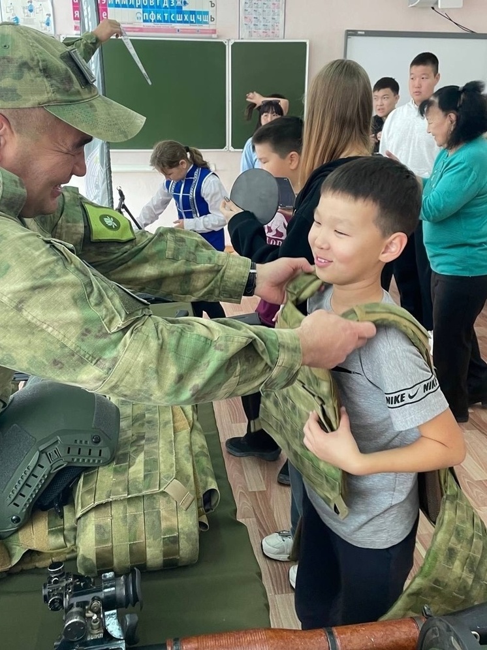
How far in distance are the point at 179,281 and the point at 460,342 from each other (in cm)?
151

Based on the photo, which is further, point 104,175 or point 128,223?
point 104,175

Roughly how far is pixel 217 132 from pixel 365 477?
447cm

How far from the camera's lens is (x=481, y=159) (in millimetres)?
1940

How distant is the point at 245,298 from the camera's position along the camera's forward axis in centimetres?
440

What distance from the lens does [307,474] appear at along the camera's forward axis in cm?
101

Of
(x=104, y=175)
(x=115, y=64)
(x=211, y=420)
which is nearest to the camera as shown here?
(x=211, y=420)

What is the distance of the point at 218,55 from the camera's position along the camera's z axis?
4.58 m

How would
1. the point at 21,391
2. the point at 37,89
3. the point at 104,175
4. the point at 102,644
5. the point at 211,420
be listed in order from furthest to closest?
the point at 104,175 → the point at 211,420 → the point at 21,391 → the point at 37,89 → the point at 102,644

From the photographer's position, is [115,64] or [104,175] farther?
[115,64]

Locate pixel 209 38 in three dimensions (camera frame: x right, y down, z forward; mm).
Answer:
(-301, -2568, 4531)

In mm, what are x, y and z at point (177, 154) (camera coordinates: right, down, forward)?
(-375, -966, 2865)

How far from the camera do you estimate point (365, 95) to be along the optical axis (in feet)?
4.39

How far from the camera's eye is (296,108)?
4.78m

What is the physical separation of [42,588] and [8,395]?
0.36m

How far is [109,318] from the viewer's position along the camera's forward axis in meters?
0.71

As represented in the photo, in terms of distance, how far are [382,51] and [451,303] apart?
3.60 m

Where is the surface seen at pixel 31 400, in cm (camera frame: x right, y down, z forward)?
(-40, 14, 95)

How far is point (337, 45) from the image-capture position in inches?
187

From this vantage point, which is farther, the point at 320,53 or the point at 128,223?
the point at 320,53

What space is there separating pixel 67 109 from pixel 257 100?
3.93m

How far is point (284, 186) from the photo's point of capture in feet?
5.38

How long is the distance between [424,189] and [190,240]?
133 centimetres
